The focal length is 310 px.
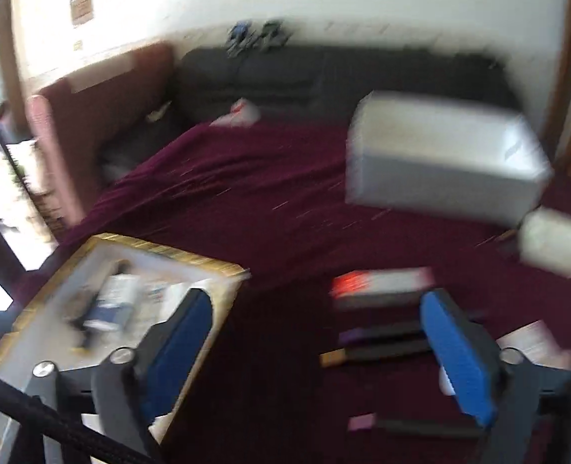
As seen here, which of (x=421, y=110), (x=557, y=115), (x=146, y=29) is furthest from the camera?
(x=146, y=29)

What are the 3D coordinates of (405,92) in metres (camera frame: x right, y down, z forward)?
(0.544, -0.644, 1.242)

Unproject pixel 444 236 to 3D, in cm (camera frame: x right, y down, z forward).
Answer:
(21.3, 0.8, 37.5)

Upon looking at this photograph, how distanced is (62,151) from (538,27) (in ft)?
8.020

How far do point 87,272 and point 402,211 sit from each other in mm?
443

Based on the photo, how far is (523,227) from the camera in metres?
0.359

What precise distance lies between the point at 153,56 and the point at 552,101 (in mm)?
2171

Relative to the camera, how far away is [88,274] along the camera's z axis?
346 millimetres

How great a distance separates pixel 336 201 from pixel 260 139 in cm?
26.3

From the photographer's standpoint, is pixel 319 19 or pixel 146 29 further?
pixel 146 29

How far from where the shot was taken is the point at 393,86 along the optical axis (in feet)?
4.079

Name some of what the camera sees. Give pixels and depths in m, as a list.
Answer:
- markers (381,354): 0.261 m
- tray (171,256): 0.351 m

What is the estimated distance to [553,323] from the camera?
0.805ft

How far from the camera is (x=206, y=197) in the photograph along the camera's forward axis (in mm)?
486

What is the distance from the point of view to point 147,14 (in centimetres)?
148.0

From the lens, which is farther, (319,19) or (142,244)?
(319,19)

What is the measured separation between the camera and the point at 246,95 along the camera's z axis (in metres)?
1.420

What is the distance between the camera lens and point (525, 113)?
1302mm
